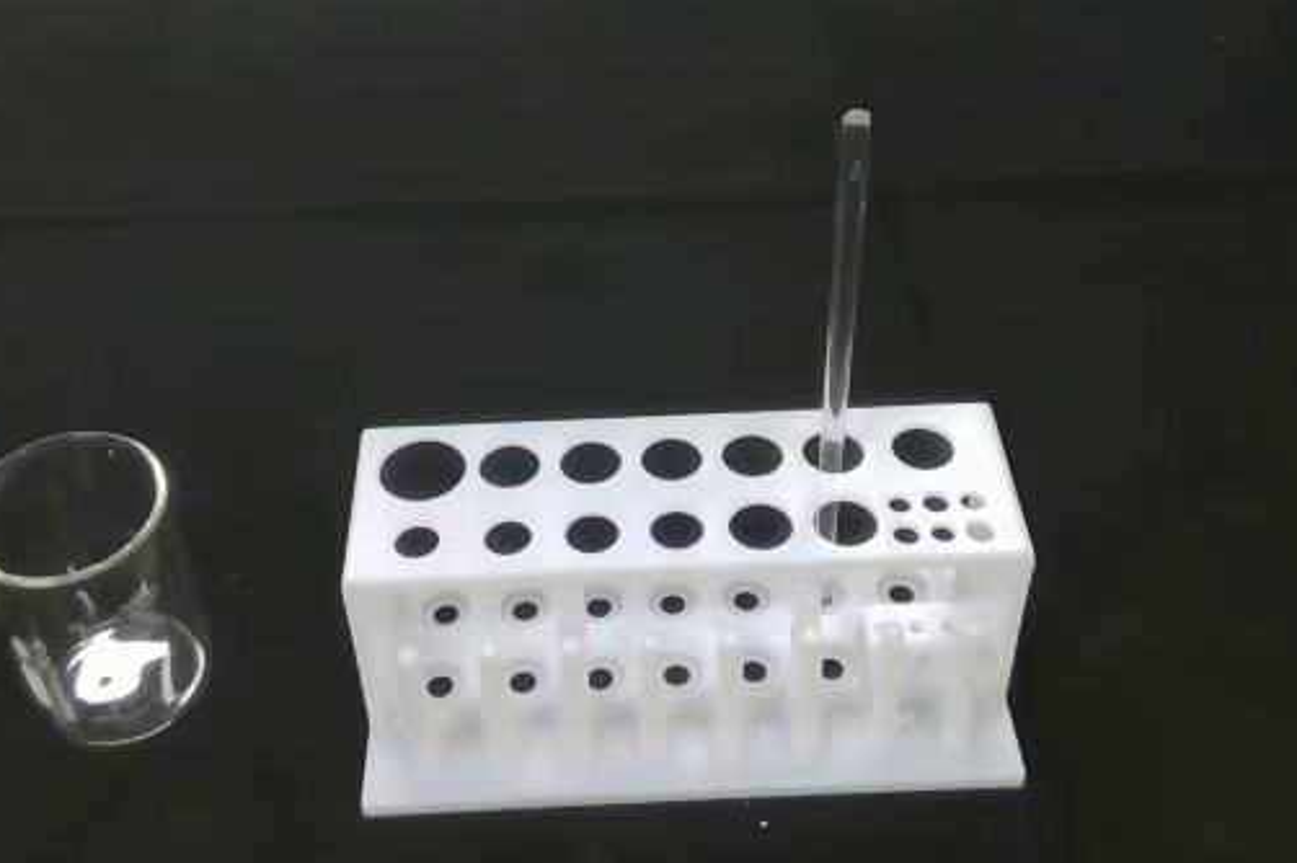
1. Estimate the distance between the camera and the white test tube rack. Report lengths in inches.
21.7 inches
2. Not the length, the width: how wide is the white test tube rack (inches)?
5.2 inches
3. how big is the white test tube rack lengthwise
Report lengths in inches.
8.9 inches
